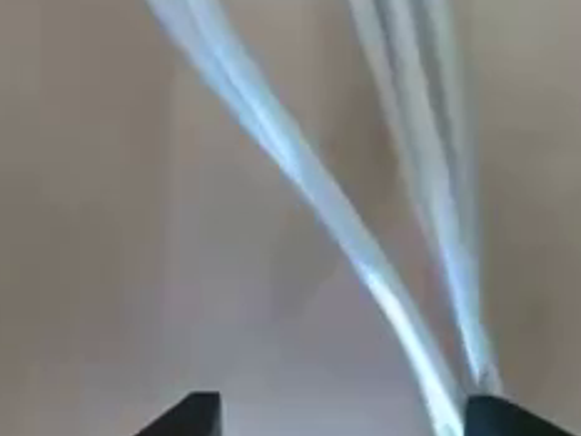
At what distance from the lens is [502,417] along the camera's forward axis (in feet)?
0.312

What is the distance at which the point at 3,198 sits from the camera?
10.9cm

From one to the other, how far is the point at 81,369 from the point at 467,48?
0.226 feet

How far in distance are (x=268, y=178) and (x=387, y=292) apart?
23 mm

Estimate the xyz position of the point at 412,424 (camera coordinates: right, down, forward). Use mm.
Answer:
(18, 31, 117)

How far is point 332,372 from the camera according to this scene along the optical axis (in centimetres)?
11.5

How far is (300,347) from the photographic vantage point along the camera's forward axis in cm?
11.4

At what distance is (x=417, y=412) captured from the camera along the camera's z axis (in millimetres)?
117

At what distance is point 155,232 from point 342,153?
0.090ft

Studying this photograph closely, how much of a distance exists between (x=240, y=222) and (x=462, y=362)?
3.8cm

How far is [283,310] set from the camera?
0.113 m

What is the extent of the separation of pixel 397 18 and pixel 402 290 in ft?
0.119

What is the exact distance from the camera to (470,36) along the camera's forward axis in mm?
108

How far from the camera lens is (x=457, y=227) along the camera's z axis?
0.112 meters

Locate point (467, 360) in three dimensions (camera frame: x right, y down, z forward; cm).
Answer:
(2.5, 2.0, 11.5)

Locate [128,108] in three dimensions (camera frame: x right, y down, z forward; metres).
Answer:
(-0.021, -0.014, 0.108)

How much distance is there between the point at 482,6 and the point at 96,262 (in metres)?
0.062

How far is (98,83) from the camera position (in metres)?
0.107
